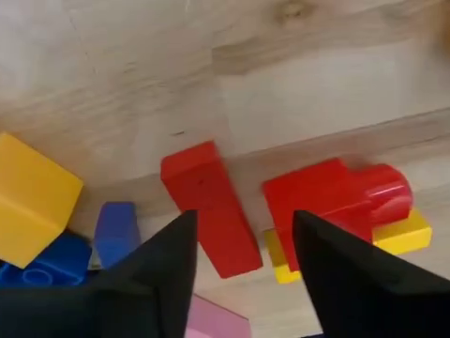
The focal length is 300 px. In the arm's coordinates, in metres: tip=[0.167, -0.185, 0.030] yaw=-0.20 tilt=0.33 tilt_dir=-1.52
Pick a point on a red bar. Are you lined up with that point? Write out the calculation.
Red bar: at (211, 208)
Spot straight below the gripper: (234, 186)
Offset right in the image ≈ -0.010 m
Offset up in the image ≈ -0.011 m
Image right, in the arm's axes = (cos(yaw), sin(yaw)) = (cos(-0.20), sin(-0.20)) = (0.980, -0.199)
Image up, in the arm's axes = (-sin(yaw), cos(yaw)) = (0.199, 0.980)
Move = offset right * image right + offset up * image up = -0.010 * (0.980, -0.199) + (-0.011) * (0.199, 0.980) = (-0.012, -0.009) m
New position = tip + move = (0.167, -0.185) + (-0.012, -0.009) = (0.155, -0.194) m
Distance to move = sqrt((-0.012)^2 + (-0.009)^2) = 0.015 m
Lined up (within 0.02 m)? 0.015 < 0.02, so yes
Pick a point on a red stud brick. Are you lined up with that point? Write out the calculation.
Red stud brick: at (338, 199)
Spot straight below the gripper: (234, 186)
Offset right in the image ≈ 0.043 m
Offset up in the image ≈ -0.006 m
Image right, in the arm's axes = (cos(yaw), sin(yaw)) = (cos(-0.20), sin(-0.20)) = (0.980, -0.199)
Image up, in the arm's axes = (-sin(yaw), cos(yaw)) = (0.199, 0.980)
Move = offset right * image right + offset up * image up = 0.043 * (0.980, -0.199) + (-0.006) * (0.199, 0.980) = (0.041, -0.014) m
New position = tip + move = (0.167, -0.185) + (0.041, -0.014) = (0.208, -0.199) m
Distance to move = sqrt(0.041^2 + (-0.014)^2) = 0.043 m
Lined up (within 0.02 m)? 0.043 >= 0.02, so no
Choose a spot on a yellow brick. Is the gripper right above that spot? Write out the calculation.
Yellow brick: at (404, 234)
Spot straight below the gripper: (234, 186)
Offset right in the image ≈ 0.079 m
Offset up in the image ≈ -0.028 m
Image right, in the arm's axes = (cos(yaw), sin(yaw)) = (cos(-0.20), sin(-0.20)) = (0.980, -0.199)
Image up, in the arm's axes = (-sin(yaw), cos(yaw)) = (0.199, 0.980)
Move = offset right * image right + offset up * image up = 0.079 * (0.980, -0.199) + (-0.028) * (0.199, 0.980) = (0.072, -0.043) m
New position = tip + move = (0.167, -0.185) + (0.072, -0.043) = (0.239, -0.228) m
Distance to move = sqrt(0.072^2 + (-0.043)^2) = 0.084 m
Lined up (within 0.02 m)? 0.084 >= 0.02, so no
